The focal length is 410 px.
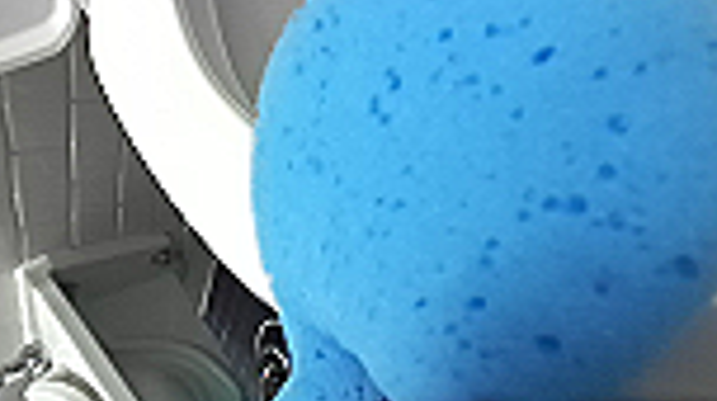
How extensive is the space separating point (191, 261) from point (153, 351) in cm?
31.9

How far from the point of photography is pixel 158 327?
34.65 inches

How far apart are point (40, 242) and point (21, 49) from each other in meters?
0.60

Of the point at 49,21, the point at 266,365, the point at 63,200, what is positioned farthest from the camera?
the point at 63,200

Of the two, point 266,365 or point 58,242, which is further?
point 58,242

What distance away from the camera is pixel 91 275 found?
82.0cm

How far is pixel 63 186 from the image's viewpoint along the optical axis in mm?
697

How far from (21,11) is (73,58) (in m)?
0.37

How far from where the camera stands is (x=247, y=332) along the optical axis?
3.633ft

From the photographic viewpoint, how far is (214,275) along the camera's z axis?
1.17 metres

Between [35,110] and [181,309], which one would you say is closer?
[35,110]

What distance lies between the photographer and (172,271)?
100.1 cm

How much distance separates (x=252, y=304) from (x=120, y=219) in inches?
15.28

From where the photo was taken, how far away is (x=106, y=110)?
669mm

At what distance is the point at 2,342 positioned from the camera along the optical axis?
80.2 cm

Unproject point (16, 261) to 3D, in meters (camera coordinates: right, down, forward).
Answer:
(-0.605, 0.109, 0.719)

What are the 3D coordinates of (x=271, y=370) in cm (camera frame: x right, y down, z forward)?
(-11.1, 21.6, 51.6)

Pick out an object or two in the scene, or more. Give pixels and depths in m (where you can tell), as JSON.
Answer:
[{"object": "sponge", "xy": [492, 186]}, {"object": "white-rimmed box", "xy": [54, 299], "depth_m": 0.700}]
